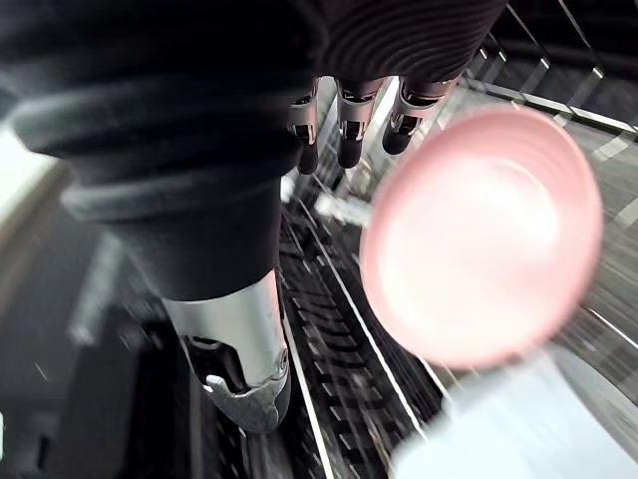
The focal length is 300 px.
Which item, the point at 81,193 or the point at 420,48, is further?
the point at 420,48

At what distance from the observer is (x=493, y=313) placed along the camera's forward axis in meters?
0.202

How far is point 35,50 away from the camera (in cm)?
3.4

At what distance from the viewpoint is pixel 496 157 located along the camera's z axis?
0.696 ft

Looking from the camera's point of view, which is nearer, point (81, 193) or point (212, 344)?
point (81, 193)

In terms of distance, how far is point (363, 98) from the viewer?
0.420ft

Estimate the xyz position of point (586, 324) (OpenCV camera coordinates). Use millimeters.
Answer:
(181, 49, 196)

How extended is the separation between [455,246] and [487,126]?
0.089 m

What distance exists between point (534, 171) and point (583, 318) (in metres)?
0.104

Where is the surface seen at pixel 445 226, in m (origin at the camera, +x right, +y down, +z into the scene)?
(0.110, -0.020, 0.247)

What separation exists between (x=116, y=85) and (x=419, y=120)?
0.465 ft

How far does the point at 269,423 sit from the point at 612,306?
22.8 cm

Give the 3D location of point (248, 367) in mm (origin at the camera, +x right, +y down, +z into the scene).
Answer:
(-16, 31, 79)

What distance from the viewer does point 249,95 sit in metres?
0.043

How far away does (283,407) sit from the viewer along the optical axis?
9.5 cm

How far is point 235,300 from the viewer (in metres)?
0.067

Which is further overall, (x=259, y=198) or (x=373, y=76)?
(x=373, y=76)

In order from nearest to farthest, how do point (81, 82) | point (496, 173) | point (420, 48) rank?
point (81, 82)
point (420, 48)
point (496, 173)

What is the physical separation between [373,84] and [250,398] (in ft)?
0.373

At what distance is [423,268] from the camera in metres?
0.258

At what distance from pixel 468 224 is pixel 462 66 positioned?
177 millimetres

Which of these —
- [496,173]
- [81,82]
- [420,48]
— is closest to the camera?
[81,82]

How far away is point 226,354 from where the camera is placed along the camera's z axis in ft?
0.246
